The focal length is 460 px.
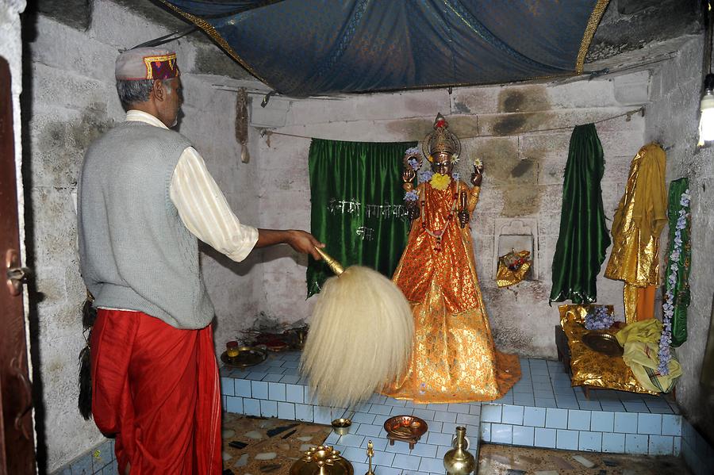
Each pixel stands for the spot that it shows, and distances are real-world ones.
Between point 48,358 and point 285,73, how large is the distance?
289 centimetres

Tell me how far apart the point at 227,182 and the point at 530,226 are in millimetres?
3607

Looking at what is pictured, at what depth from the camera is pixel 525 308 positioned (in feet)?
17.8

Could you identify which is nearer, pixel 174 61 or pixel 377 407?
pixel 174 61

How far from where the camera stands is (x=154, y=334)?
2.05 metres

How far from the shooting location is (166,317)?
2.04 metres

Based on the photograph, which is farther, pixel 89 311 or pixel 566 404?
pixel 566 404

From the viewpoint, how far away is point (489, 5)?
2.88 metres

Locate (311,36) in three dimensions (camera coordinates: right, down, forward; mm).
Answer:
(-332, -1465, 3320)

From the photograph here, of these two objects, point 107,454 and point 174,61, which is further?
point 107,454

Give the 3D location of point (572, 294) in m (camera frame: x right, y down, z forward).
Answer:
(2.45, 0.65, 5.20)

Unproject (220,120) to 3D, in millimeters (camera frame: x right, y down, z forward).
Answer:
(-1566, -1334, 5227)

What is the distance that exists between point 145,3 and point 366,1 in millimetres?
1844

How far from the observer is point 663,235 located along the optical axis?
14.4ft

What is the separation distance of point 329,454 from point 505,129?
4056mm

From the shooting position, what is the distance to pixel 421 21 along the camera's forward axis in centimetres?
319

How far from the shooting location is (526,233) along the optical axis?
5410 millimetres

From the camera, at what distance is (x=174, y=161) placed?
1.93 metres

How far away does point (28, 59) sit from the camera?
295 cm

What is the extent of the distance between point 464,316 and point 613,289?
6.31 ft

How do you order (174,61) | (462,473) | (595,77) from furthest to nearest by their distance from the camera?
(595,77), (462,473), (174,61)

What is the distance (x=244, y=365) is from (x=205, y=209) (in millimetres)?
3327

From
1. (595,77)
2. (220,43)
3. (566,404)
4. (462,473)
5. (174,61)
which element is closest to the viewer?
(174,61)
